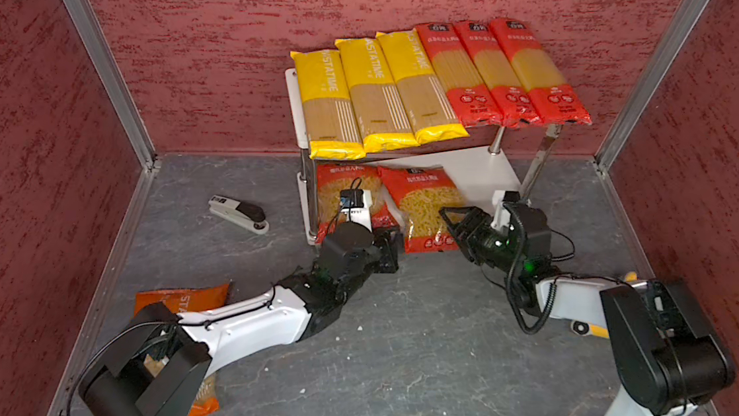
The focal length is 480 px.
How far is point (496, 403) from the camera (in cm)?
85.2
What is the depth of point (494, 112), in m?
0.780
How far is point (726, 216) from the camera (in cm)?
87.0
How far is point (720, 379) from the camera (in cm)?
49.2
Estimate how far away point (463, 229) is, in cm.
87.2
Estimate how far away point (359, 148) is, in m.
0.740
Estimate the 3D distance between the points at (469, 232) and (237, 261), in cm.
50.6
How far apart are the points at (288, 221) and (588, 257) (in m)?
0.673
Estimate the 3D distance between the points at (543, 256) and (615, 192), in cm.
61.2
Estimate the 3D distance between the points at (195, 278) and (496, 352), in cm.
62.8
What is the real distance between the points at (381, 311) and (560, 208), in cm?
51.3
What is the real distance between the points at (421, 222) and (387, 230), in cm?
21.7
